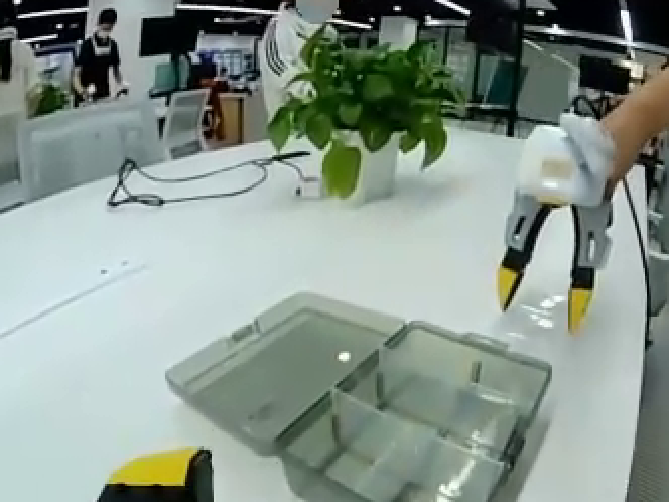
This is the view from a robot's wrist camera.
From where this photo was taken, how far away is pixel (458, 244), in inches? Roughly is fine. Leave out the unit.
23
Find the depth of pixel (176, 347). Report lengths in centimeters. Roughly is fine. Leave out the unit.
37
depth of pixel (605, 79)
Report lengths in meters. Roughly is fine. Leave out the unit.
4.17
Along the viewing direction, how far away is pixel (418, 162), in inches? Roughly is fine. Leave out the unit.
44
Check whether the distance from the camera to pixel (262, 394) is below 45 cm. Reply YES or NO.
YES
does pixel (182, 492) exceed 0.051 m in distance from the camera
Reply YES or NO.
YES
